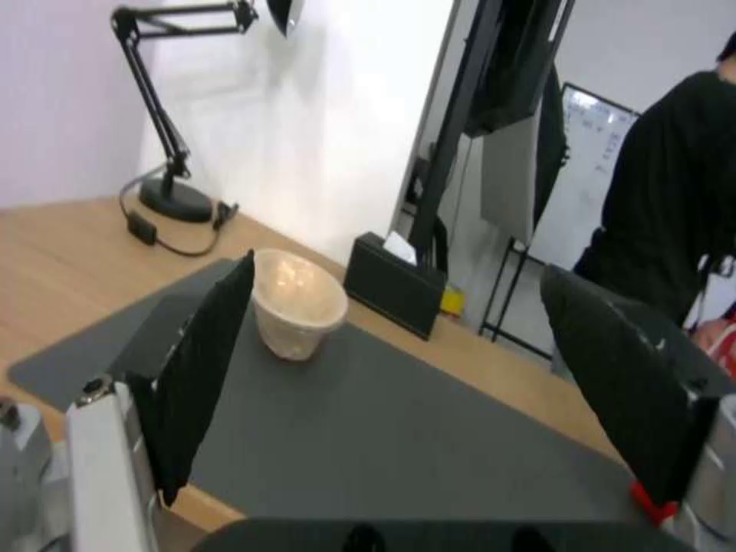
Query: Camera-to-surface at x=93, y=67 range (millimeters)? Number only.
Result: 861
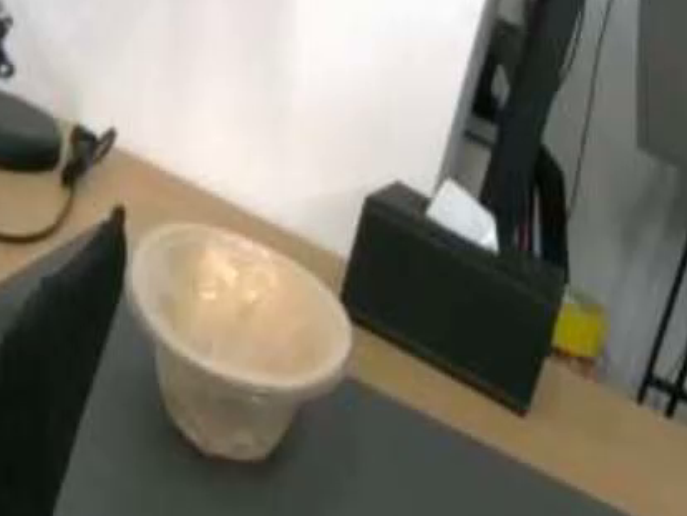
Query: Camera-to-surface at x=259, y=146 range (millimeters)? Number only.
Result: 960
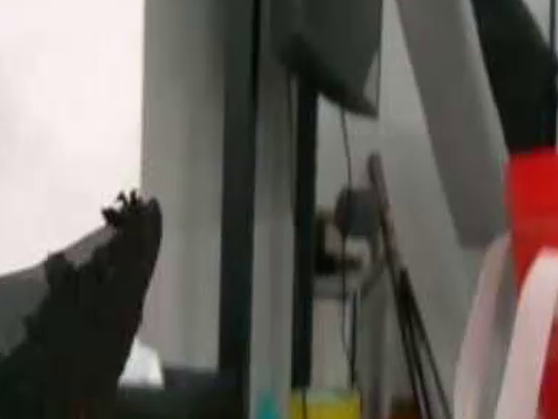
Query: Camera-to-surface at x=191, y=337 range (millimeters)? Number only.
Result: 1107
